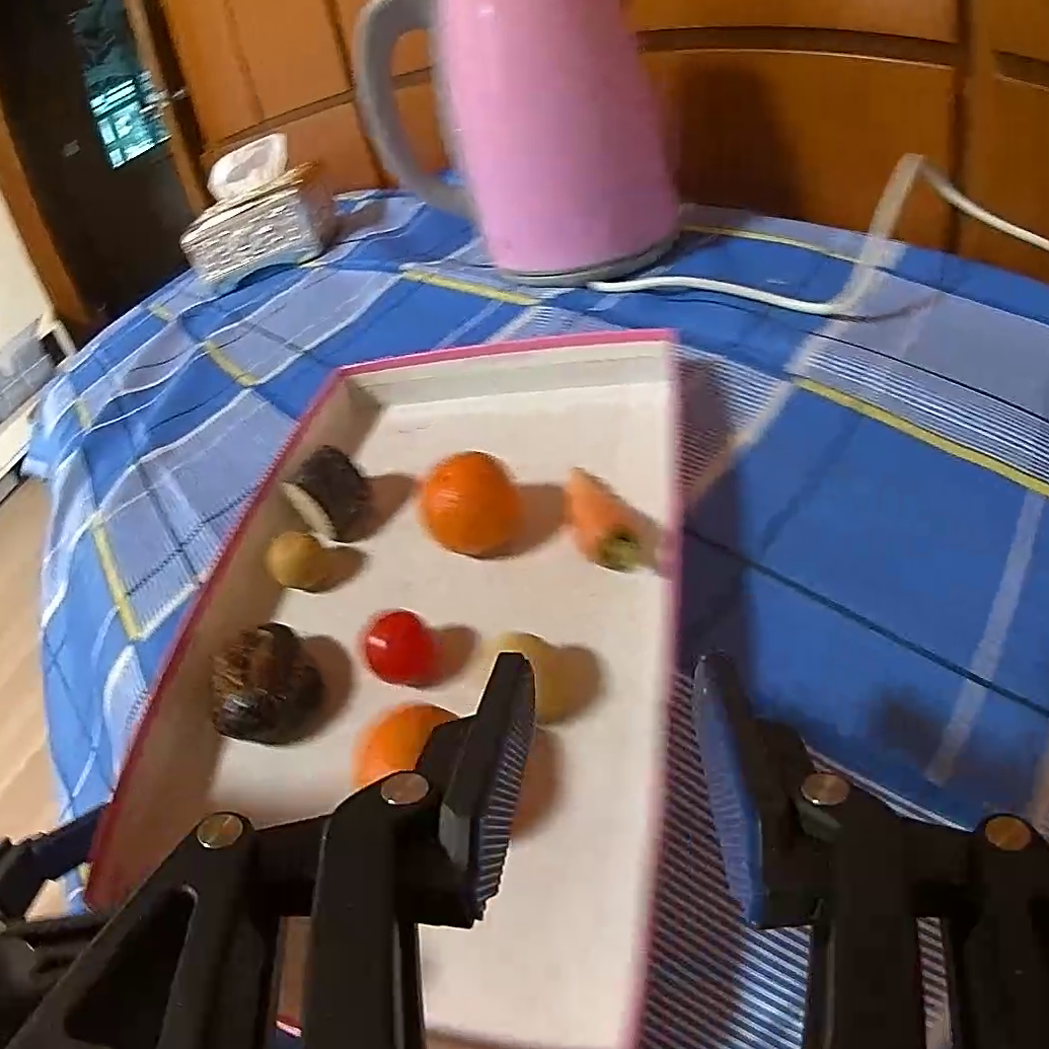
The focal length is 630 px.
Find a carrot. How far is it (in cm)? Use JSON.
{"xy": [601, 521], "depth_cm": 22.5}
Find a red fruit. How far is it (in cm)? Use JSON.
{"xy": [398, 645], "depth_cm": 19.6}
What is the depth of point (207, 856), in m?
0.057
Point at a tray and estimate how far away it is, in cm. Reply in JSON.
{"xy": [533, 1001], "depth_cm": 12.9}
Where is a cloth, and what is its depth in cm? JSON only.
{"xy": [956, 503], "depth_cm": 23.8}
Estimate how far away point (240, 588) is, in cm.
23.6
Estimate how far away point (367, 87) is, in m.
0.331
